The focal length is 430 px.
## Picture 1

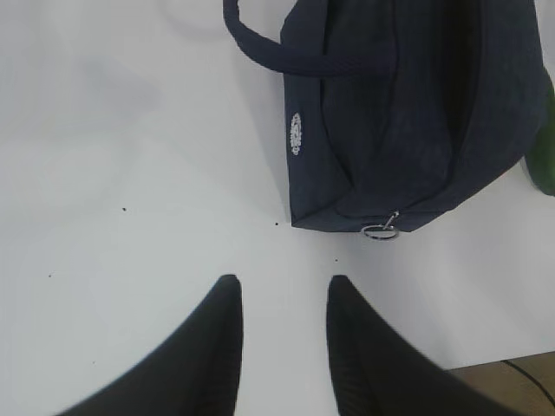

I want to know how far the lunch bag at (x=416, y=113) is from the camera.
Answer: The scene depth at the lunch bag at (x=416, y=113) is 0.24 meters.
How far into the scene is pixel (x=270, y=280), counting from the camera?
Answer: The estimated depth of pixel (x=270, y=280) from the camera is 0.39 meters.
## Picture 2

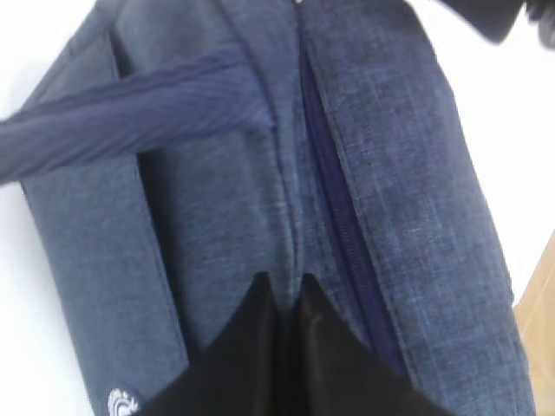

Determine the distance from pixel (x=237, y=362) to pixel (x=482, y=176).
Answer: Pixel (x=482, y=176) lies at a distance from pixel (x=237, y=362) of about 0.44 meters.
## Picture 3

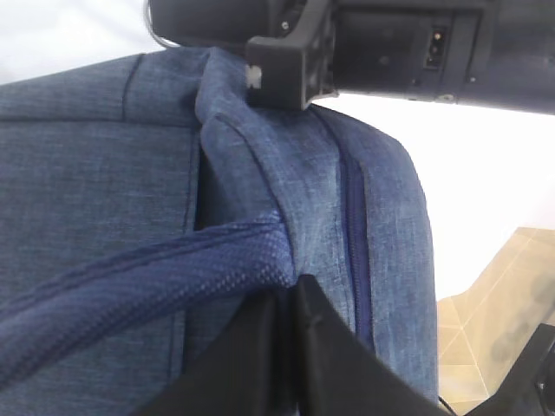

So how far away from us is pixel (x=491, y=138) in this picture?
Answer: From the viewpoint of this photo, pixel (x=491, y=138) is 0.50 meters away.
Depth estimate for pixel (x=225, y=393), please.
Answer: In camera coordinates, pixel (x=225, y=393) has a depth of 0.07 meters.
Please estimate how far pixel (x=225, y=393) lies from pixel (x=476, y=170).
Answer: The 3D distance between pixel (x=225, y=393) and pixel (x=476, y=170) comes to 0.48 meters.
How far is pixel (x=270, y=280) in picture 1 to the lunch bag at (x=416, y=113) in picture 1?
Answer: Pixel (x=270, y=280) in picture 1 and the lunch bag at (x=416, y=113) in picture 1 are 0.21 meters apart.
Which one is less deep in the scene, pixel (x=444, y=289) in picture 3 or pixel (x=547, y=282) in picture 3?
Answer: Depth-wise, of pixel (x=444, y=289) in picture 3 and pixel (x=547, y=282) in picture 3, the nearer is pixel (x=444, y=289) in picture 3.
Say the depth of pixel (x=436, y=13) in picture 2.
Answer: The distance from the camera to pixel (x=436, y=13) in picture 2 comes out to 0.44 meters.
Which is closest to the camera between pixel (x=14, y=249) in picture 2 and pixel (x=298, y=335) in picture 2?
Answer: In the depth comparison of pixel (x=14, y=249) in picture 2 and pixel (x=298, y=335) in picture 2, the closer one is pixel (x=298, y=335) in picture 2.
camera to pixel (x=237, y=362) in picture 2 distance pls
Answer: From the lens, pixel (x=237, y=362) in picture 2 is about 0.08 meters away.
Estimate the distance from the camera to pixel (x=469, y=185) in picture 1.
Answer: The range from the camera to pixel (x=469, y=185) in picture 1 is 0.26 meters.
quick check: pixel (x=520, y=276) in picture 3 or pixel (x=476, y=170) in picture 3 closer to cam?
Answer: For pixel (x=520, y=276) in picture 3 versus pixel (x=476, y=170) in picture 3, closer to the camera is pixel (x=476, y=170) in picture 3.
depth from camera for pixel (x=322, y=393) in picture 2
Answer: The camera is separated from pixel (x=322, y=393) in picture 2 by 0.07 meters.
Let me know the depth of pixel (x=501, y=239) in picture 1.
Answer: Pixel (x=501, y=239) in picture 1 lies at roughly 0.43 meters from the camera.
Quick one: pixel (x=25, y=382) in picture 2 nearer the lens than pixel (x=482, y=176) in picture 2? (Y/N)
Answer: Y
